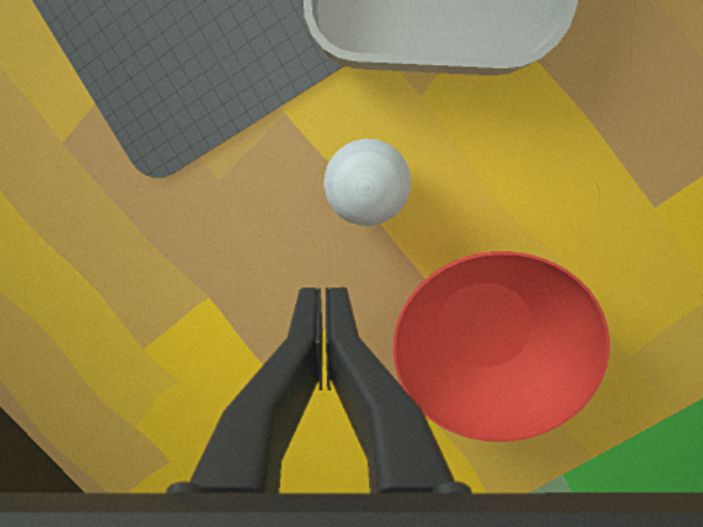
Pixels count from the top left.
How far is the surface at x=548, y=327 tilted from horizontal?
~42°
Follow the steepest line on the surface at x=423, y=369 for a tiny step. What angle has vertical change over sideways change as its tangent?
~49°
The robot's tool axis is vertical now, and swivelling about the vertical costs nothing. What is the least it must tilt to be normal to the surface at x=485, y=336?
~0°
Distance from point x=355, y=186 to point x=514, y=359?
~13.9 centimeters
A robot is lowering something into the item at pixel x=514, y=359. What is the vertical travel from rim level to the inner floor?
~3.2 centimeters
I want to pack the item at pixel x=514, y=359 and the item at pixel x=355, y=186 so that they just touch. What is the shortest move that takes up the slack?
~3.3 centimeters
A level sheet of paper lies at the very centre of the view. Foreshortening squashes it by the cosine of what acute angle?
~16°
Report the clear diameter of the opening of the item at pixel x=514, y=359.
~9.8 centimeters
